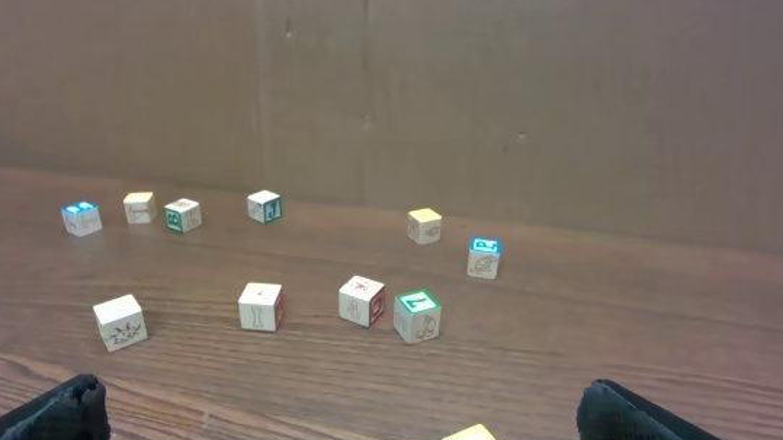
Q: How far away along the pointing direction is the pale cube at pixel (121, 324) from the gripper fingertips?
A: 23.5 centimetres
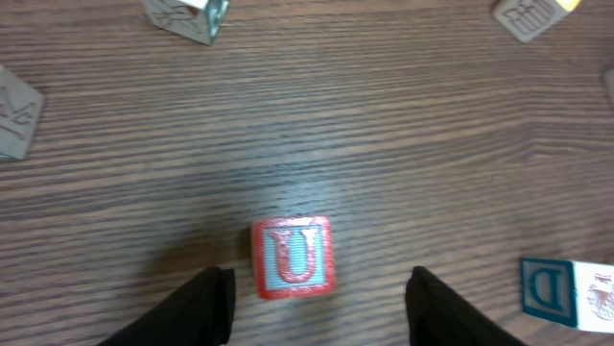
Q: How far away along the pointing direction is the blue-faced cube at pixel (188, 17) from the gripper fingertips?
A: 9.2 centimetres
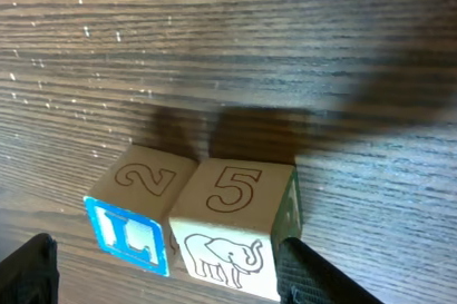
Q: How far away along the pointing direction is the blue-faced cube at pixel (133, 195) from the gripper fingertips?
A: 2.7 centimetres
